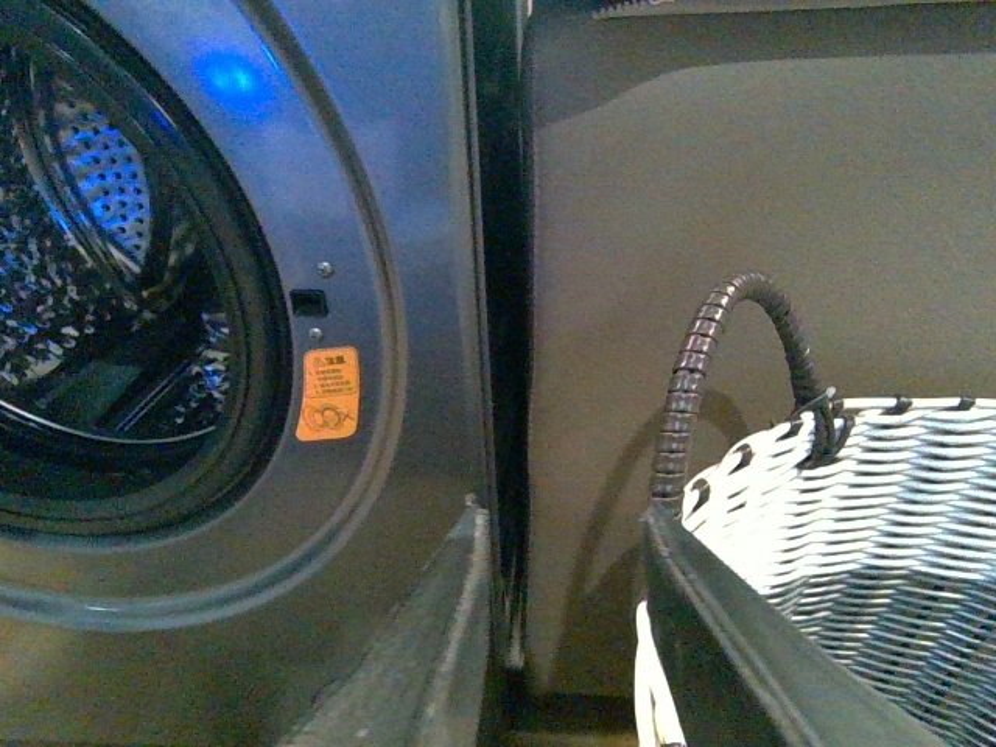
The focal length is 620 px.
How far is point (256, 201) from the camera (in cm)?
29.3
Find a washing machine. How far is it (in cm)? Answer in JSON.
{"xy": [243, 382], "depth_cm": 35.2}
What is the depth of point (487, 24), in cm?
26.9
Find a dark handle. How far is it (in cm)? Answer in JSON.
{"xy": [752, 287], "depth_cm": 22.9}
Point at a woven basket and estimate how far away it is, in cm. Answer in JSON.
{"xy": [852, 512], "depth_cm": 32.6}
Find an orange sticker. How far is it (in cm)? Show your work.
Pixel: (330, 405)
Edges: (304, 394), (358, 394)
Apparent size = 358 - 304 = 54 px
Actual size ≈ 3.2 cm
Distance = focal length · actual size / apparent size = 620 · 3.2 / 54 = 36.7 cm
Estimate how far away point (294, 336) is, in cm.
33.0
